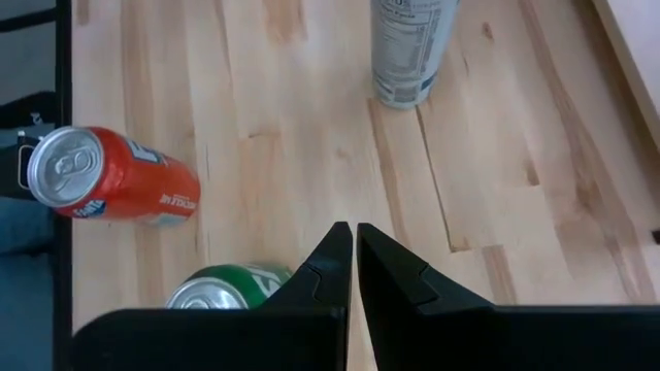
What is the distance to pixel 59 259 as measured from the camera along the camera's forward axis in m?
0.335

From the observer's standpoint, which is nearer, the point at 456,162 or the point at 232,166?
the point at 456,162

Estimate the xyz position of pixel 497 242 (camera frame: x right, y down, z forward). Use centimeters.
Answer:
(14.3, 5.1, 28.3)

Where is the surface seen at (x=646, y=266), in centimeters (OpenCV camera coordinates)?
(25.3, 6.7, 26.4)

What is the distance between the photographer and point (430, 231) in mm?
293

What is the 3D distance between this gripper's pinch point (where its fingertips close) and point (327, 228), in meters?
0.198

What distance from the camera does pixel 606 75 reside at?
0.297 metres

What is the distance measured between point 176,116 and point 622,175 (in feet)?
1.371

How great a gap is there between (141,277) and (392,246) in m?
0.316

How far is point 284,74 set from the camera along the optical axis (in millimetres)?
342

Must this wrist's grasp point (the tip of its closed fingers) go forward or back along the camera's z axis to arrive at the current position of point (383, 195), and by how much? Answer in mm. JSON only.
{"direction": "forward", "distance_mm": 195}

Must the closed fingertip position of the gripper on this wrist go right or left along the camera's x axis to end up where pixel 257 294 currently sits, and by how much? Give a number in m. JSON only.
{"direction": "left", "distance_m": 0.052}

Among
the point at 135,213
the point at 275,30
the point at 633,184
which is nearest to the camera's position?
the point at 135,213

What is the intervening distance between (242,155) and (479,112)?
0.227 metres

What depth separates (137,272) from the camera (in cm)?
32.3

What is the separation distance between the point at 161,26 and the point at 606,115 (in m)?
0.458

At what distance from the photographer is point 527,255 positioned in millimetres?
278

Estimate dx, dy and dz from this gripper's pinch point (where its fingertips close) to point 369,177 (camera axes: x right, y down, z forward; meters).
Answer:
(0.027, -0.023, 0.200)

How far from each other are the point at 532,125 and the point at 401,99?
0.121m

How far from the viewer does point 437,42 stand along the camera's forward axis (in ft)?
0.716

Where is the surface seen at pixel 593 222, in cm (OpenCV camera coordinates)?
(22.0, 3.3, 27.6)

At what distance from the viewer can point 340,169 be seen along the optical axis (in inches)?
12.39

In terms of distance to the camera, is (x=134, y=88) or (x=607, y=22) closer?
(x=607, y=22)

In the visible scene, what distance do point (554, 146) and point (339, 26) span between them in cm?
23.4

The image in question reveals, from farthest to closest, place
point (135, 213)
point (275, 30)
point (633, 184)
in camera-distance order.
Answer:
point (275, 30)
point (633, 184)
point (135, 213)

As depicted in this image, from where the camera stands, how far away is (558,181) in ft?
0.937

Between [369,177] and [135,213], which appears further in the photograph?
[369,177]
